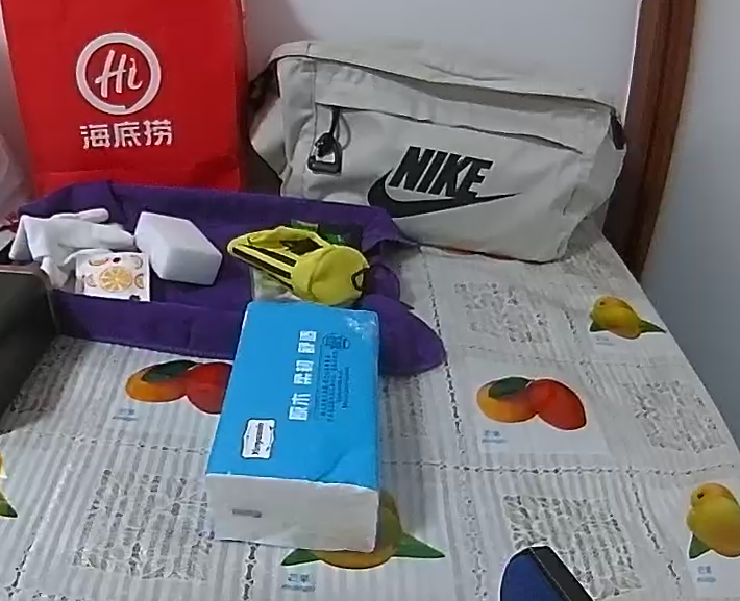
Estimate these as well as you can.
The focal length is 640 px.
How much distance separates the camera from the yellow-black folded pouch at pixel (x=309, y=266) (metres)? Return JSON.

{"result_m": 0.443}

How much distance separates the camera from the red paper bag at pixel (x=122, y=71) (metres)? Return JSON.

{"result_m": 0.562}

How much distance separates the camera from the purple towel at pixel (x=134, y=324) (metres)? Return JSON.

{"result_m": 0.450}

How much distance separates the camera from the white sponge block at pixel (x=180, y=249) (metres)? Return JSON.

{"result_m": 0.502}

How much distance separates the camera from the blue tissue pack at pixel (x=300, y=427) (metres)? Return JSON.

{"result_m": 0.325}

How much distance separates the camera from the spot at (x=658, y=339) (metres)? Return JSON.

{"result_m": 0.545}

